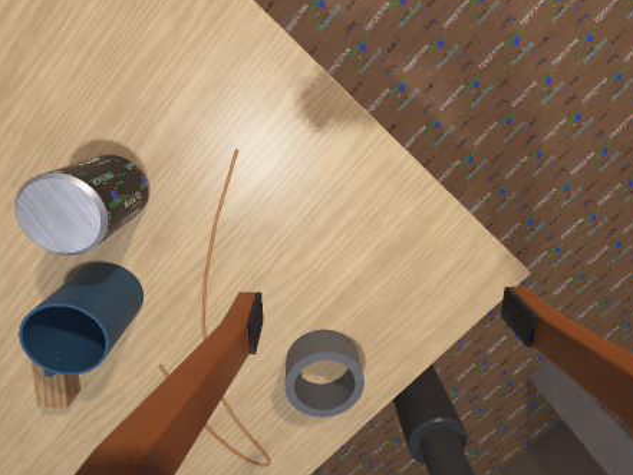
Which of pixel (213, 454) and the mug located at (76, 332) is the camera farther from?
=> pixel (213, 454)
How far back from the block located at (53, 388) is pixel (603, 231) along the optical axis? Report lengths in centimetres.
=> 85.2
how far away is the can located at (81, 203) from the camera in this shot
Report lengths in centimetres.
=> 33.6
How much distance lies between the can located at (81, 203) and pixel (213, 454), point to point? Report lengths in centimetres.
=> 42.6
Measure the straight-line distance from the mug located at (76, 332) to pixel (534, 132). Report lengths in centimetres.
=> 130.2
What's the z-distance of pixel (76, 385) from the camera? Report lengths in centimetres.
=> 52.1
